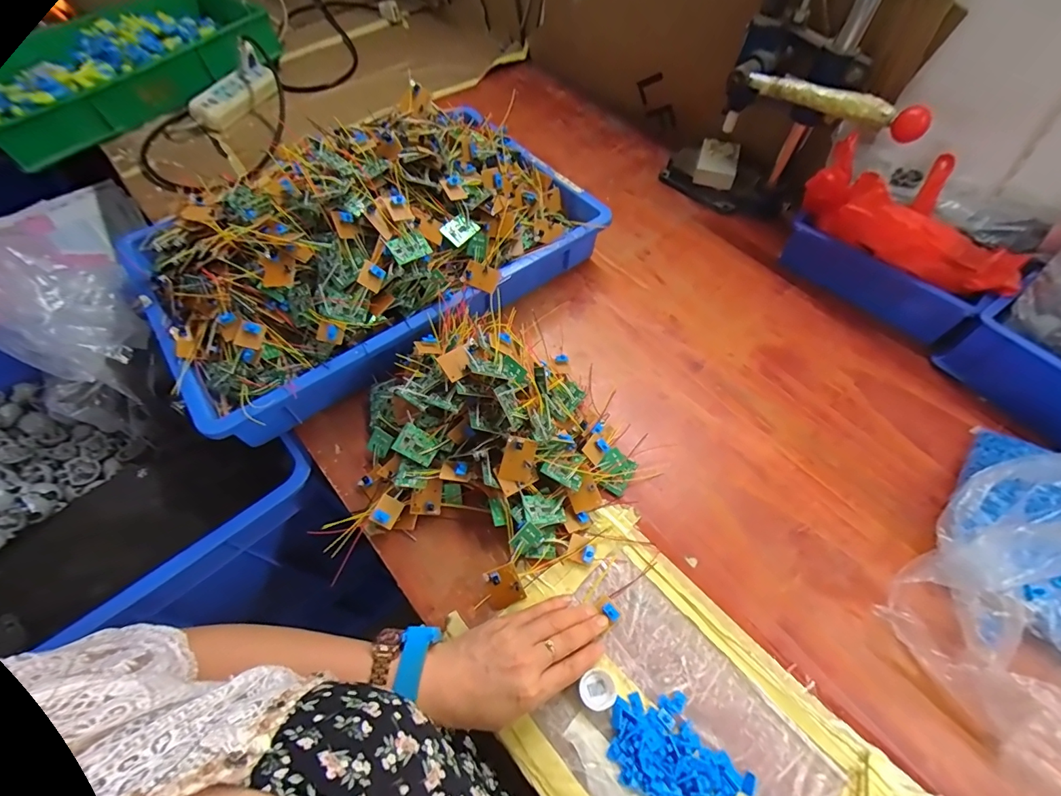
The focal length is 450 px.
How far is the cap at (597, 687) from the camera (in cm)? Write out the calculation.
Edges: (597, 668), (597, 712)
Real size ≈ 3.8 cm
Apparent size = 712 − 668 = 44 px
Distance from the camera = focal length × real size ÷ apparent size = 450 × 3.8 ÷ 44 = 38.9 cm
